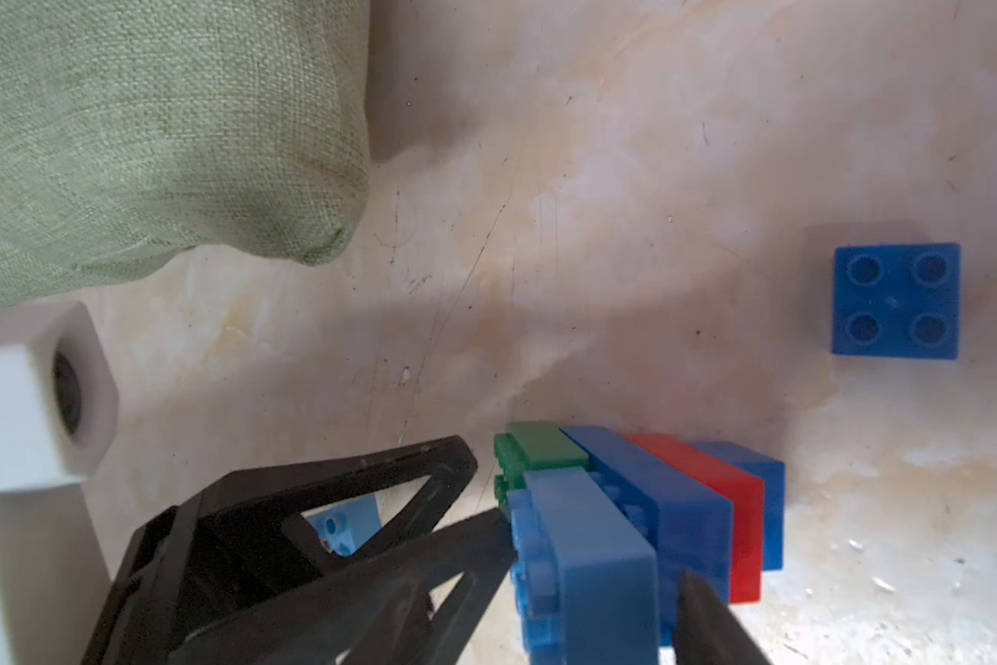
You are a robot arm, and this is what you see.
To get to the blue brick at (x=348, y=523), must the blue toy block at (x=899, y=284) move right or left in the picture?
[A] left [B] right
A
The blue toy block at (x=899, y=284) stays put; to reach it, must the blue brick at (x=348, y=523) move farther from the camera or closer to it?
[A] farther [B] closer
B
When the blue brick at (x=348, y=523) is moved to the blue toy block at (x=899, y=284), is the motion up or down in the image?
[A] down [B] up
B
